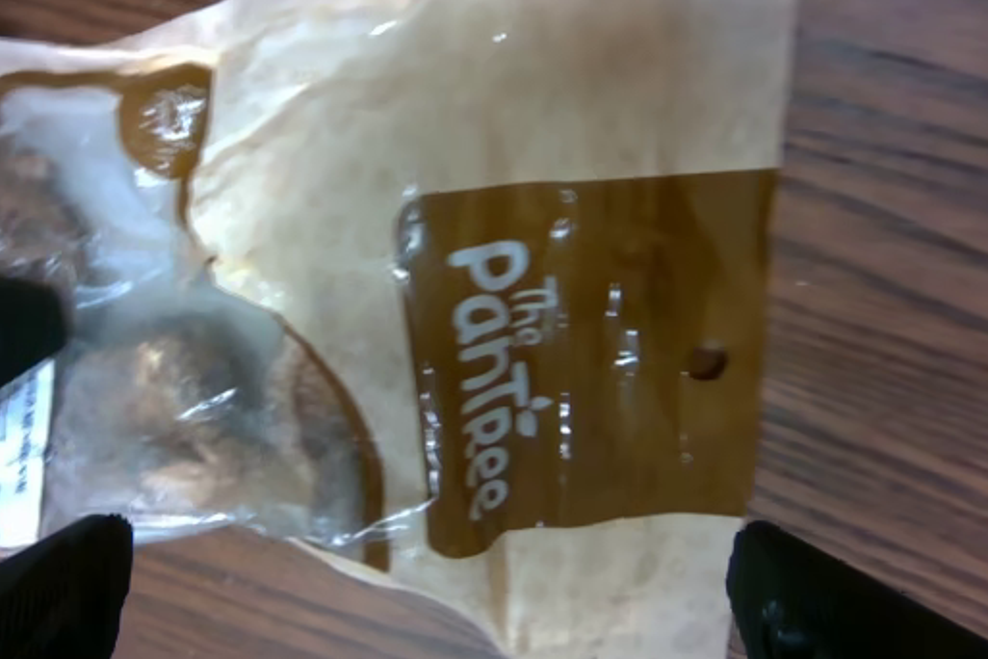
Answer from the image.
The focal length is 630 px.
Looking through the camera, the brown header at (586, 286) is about 0.115 m away.
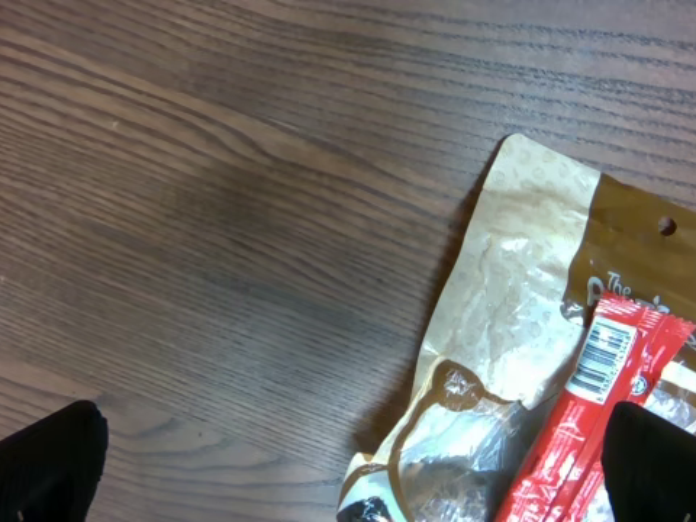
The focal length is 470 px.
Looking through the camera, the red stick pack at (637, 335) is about 0.176 m away.
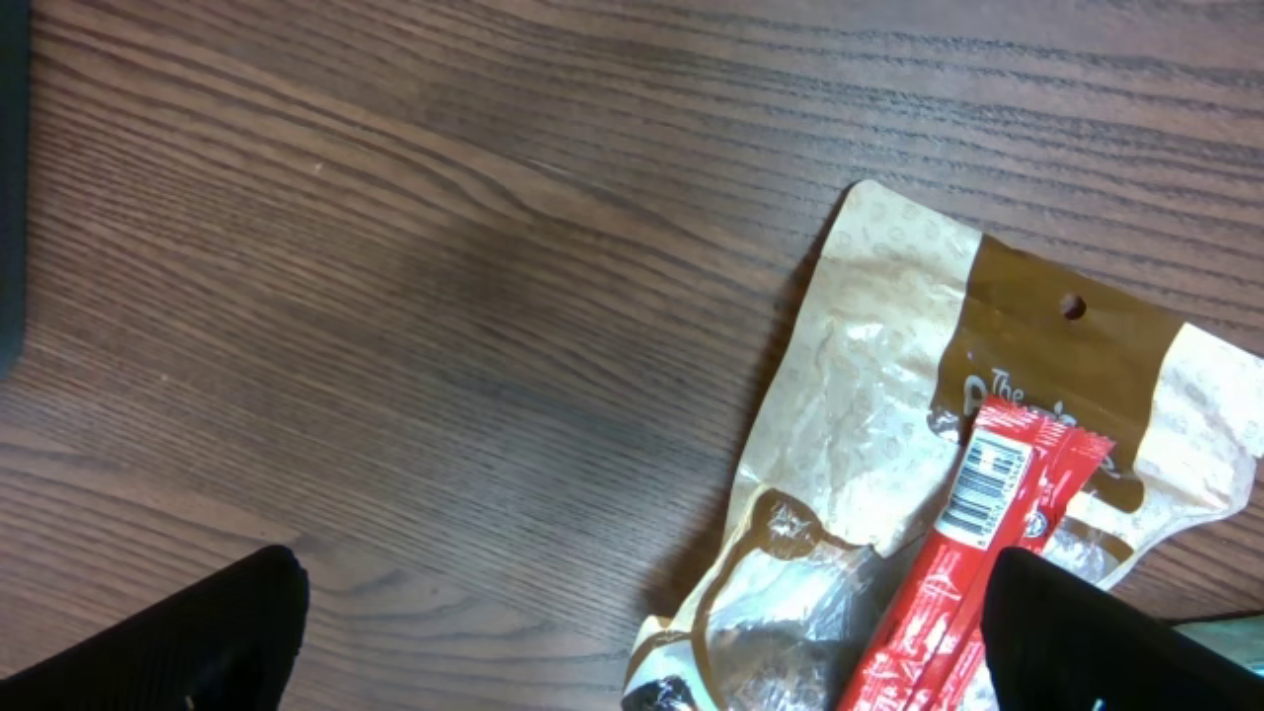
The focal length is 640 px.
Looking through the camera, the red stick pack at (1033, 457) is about 0.175 m away.
